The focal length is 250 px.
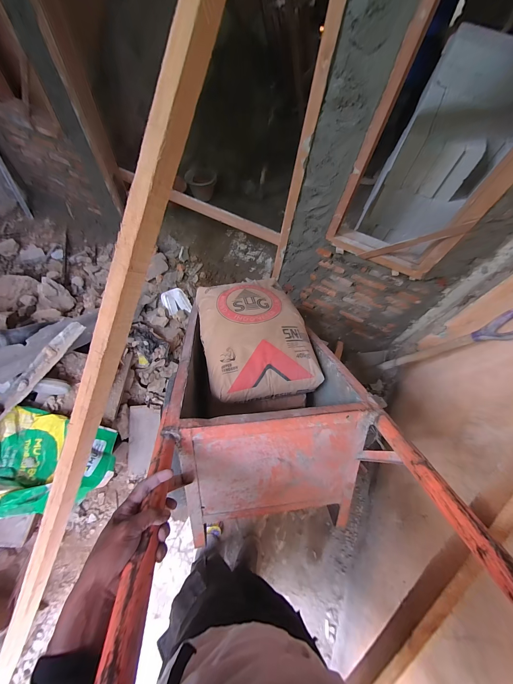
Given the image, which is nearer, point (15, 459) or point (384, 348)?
point (15, 459)

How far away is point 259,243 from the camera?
2004 mm

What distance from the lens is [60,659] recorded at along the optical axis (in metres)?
0.28

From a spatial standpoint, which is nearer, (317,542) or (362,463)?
(317,542)

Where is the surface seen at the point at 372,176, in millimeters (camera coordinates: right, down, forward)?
(1064, -1519, 2321)

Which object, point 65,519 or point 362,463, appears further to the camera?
point 362,463

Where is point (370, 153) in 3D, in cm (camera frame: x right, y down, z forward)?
(41.1, -67.7, 90.8)

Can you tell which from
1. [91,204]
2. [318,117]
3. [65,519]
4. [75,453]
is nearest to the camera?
[75,453]

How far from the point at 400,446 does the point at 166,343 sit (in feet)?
3.70

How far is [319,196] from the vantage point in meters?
1.08

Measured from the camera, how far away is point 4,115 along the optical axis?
141.4 cm

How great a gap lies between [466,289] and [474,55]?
107.0 cm

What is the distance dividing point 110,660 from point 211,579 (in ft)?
1.65

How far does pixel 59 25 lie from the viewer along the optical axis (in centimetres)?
102.4

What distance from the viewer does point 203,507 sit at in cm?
65.8

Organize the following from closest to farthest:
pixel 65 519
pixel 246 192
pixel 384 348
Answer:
1. pixel 65 519
2. pixel 384 348
3. pixel 246 192

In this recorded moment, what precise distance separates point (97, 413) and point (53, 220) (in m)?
2.02

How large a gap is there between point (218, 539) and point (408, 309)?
57.74 inches

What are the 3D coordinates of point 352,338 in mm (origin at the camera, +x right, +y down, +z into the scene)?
(646, -26, 1692)

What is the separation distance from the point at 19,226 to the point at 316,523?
8.752 feet

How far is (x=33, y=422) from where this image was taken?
0.90 metres

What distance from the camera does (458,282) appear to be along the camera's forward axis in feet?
3.64

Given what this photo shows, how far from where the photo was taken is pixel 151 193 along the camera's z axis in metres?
0.41
